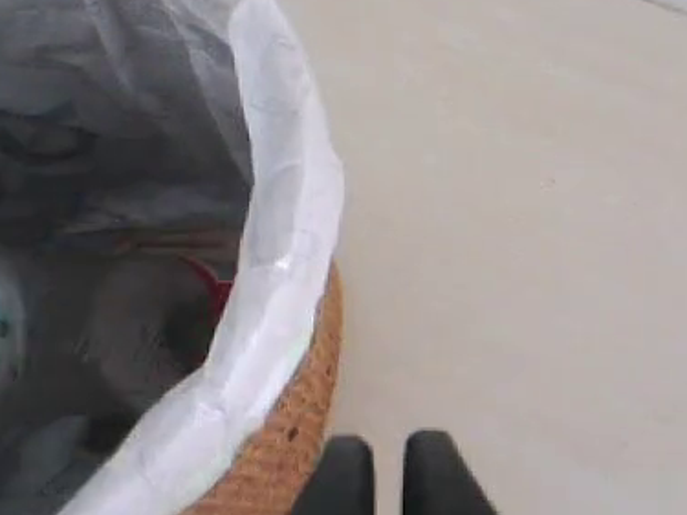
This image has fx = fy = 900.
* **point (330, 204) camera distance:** 25 centimeters.
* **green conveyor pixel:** Not in the image.
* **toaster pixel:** Not in this picture.
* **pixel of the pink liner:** Not in the image.
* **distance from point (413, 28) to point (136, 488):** 39 centimeters.
